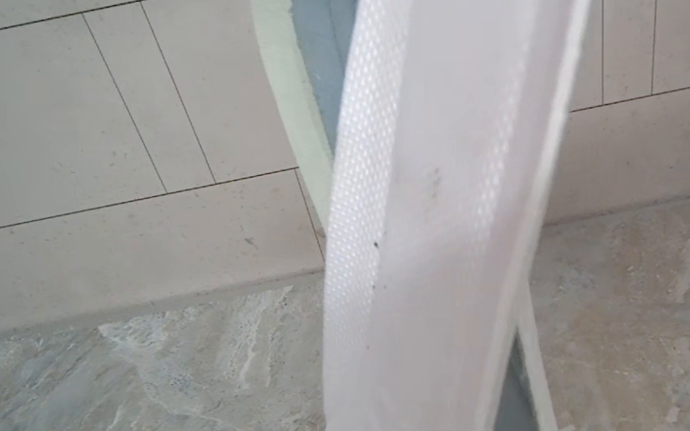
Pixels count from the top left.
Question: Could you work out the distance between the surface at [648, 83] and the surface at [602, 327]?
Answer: approximately 0.180 meters

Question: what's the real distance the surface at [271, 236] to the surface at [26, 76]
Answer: approximately 0.180 meters

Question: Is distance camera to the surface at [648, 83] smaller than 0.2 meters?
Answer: no

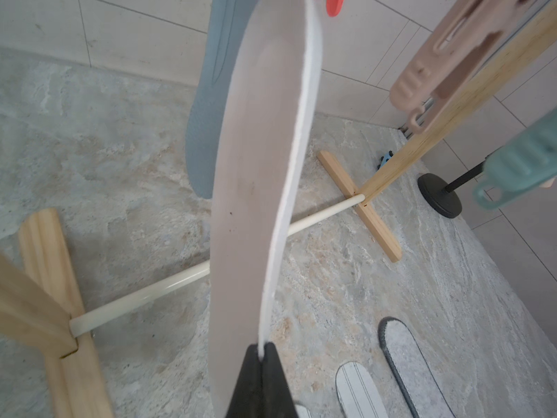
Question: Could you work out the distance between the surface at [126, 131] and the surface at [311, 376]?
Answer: approximately 0.358 meters

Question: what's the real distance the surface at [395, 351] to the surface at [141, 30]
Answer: approximately 0.549 meters

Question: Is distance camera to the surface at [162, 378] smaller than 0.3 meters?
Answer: yes

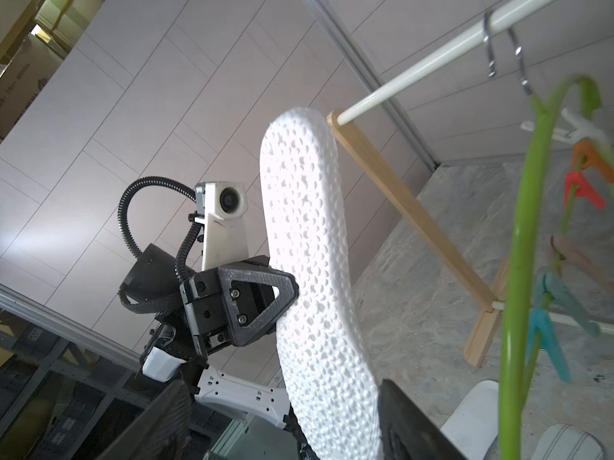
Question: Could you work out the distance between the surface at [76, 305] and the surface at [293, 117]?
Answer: approximately 0.810 meters

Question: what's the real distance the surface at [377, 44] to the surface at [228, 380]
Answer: approximately 0.856 meters

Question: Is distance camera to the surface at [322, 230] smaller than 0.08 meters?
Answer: no

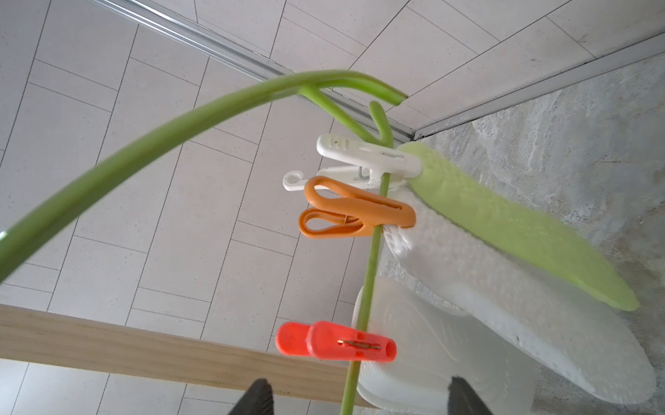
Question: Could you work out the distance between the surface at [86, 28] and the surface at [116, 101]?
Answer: approximately 0.118 meters

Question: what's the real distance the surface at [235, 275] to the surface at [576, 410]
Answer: approximately 0.578 meters

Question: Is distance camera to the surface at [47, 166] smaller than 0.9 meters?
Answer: yes

